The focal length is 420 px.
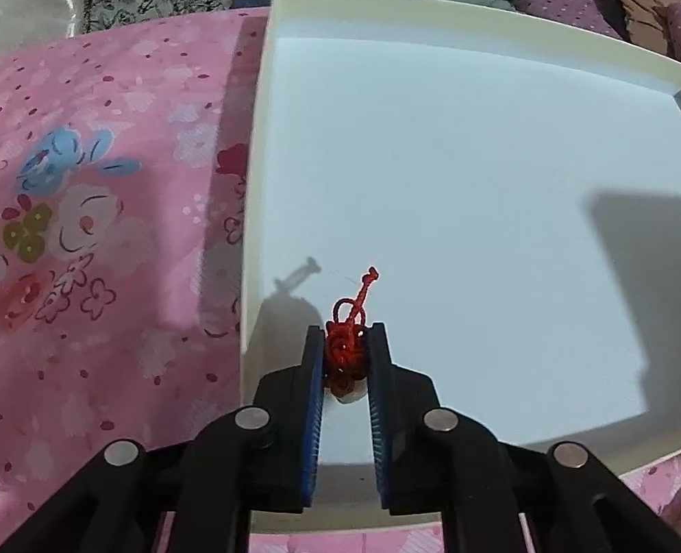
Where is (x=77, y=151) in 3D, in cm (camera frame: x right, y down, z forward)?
(-12.5, -5.6, 16.6)

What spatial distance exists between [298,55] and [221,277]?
131mm

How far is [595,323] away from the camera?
16.9cm

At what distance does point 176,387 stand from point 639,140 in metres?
0.295

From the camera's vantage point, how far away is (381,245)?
0.569 feet

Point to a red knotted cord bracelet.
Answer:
(345, 347)

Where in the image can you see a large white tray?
(277, 28)

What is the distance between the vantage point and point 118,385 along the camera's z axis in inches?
5.57

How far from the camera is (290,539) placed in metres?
0.131

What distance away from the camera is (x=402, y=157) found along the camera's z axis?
0.190 meters

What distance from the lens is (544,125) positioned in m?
0.208

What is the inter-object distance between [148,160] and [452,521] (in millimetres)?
184

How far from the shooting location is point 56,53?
0.204 m

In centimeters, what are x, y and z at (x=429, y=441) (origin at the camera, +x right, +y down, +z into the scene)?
(1.7, 3.2, 7.6)

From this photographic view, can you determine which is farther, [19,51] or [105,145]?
[19,51]

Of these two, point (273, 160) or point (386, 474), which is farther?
point (273, 160)

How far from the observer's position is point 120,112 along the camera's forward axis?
0.587 feet

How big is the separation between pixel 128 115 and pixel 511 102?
0.678ft
